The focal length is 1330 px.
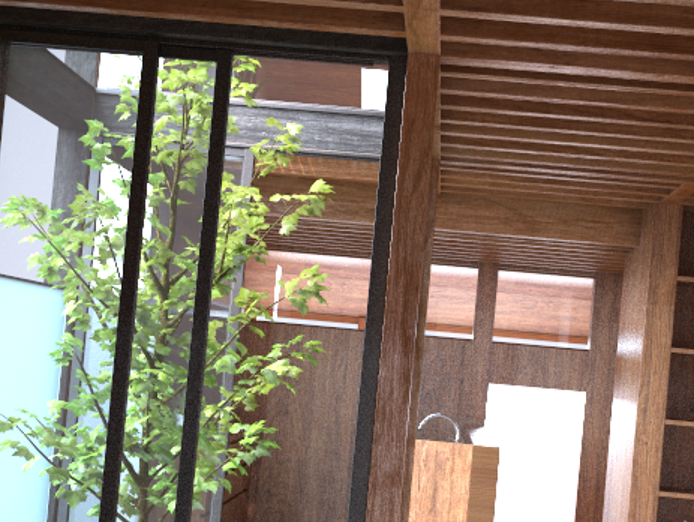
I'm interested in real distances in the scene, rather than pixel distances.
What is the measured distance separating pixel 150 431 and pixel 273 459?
5.37 metres

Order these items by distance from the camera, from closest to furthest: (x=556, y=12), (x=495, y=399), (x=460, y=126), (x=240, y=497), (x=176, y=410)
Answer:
(x=556, y=12)
(x=176, y=410)
(x=460, y=126)
(x=240, y=497)
(x=495, y=399)

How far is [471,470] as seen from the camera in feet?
22.8

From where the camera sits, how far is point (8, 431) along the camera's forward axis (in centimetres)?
420

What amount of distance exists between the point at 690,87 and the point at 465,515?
3270 mm

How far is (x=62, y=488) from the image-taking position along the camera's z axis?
164 inches

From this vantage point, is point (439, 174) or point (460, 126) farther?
point (439, 174)

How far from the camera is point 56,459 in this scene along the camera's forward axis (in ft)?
13.7

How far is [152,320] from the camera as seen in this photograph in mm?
4252

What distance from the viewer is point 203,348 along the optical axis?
13.8 ft

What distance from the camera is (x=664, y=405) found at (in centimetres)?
689

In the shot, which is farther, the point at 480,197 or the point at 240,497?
the point at 240,497

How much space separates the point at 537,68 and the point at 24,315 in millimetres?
1796

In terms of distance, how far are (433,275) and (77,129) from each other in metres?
5.56

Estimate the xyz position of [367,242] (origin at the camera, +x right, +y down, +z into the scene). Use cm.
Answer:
(14, -12, 887)

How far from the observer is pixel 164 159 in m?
4.29

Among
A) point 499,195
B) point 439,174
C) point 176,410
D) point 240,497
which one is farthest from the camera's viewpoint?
point 240,497

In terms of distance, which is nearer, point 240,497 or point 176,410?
point 176,410

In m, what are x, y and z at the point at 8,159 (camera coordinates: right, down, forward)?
(-1.07, -0.32, 4.27)

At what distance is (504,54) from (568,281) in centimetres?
555

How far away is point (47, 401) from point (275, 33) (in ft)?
4.45

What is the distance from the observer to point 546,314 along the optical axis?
953 cm

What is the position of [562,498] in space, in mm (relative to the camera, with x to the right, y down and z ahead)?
(1896, 2085, 11519)
